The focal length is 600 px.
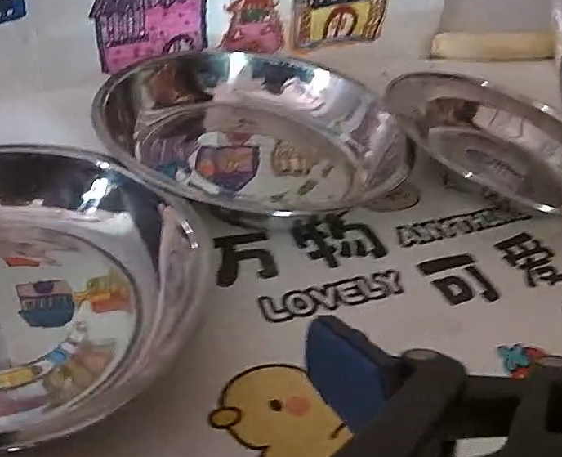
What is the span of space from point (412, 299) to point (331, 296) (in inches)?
1.41

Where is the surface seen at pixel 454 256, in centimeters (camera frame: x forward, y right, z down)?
(28.3, 8.4, 1.4)

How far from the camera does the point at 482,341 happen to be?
0.785 feet

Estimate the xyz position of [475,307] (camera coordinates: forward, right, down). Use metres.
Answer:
(0.255, 0.086, 0.035)

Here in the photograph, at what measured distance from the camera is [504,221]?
311 millimetres

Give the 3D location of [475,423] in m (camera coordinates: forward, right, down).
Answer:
(0.085, 0.030, 0.029)

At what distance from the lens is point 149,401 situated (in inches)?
7.73

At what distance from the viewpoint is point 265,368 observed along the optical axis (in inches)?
8.52

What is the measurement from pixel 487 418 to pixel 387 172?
20.1 centimetres

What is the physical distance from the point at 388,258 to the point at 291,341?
0.071 meters

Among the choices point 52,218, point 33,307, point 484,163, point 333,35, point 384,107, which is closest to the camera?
point 33,307

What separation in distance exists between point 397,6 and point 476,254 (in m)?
0.242

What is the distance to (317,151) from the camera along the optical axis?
0.313m

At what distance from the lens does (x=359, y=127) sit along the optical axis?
0.315m

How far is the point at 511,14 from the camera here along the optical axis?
1.677 ft

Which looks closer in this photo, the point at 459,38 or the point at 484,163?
the point at 484,163

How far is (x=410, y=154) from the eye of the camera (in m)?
0.291

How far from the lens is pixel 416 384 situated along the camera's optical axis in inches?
3.52

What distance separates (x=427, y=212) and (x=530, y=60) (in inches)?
10.73

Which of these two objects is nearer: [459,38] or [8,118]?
[8,118]

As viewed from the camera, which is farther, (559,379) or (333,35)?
(333,35)

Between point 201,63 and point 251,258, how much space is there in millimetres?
140

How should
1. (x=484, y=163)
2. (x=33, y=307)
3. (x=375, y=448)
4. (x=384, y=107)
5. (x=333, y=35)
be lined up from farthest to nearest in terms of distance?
(x=333, y=35)
(x=484, y=163)
(x=384, y=107)
(x=33, y=307)
(x=375, y=448)
